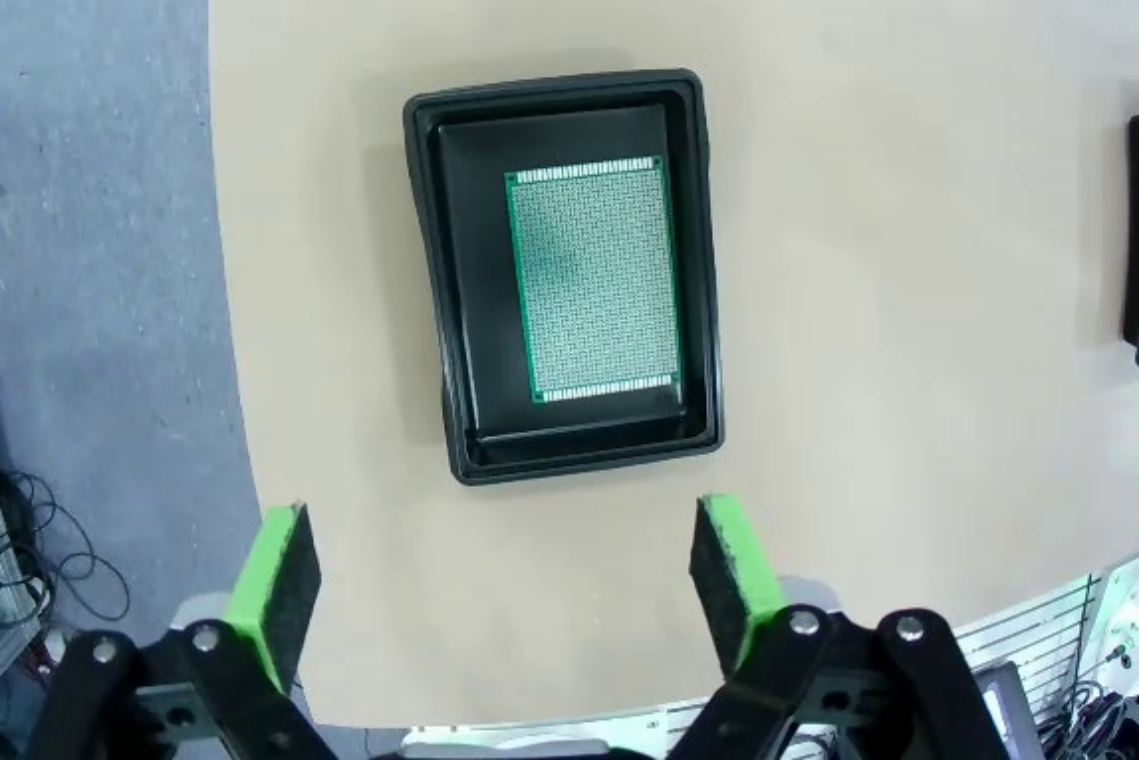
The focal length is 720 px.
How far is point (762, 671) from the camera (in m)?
0.08
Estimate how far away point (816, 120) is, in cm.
35.4
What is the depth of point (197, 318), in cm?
126.8
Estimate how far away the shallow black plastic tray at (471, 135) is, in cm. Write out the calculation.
Actual size ≈ 19.0 cm
Edges: (548, 79), (595, 468)
Size in pixels = √((595 - 548)² + (468 - 79)²) = 392 px
Distance from the camera = focal length × actual size / size in pixels = 720 × 19.0 / 392 = 34.9 cm
